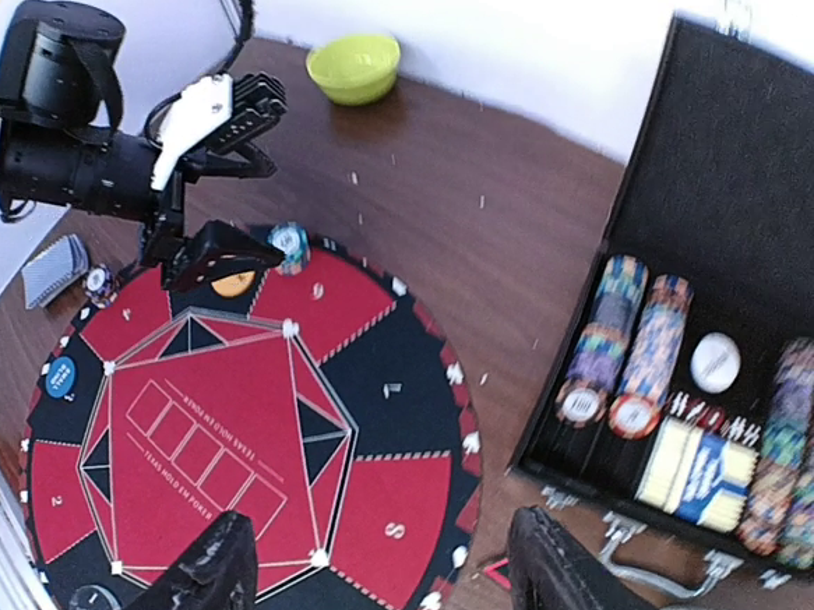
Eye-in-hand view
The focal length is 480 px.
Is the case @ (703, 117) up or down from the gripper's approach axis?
up

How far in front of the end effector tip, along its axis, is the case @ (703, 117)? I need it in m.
0.234 m

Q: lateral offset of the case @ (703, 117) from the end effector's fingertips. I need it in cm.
23.7 cm to the right

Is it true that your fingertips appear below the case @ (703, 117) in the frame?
yes

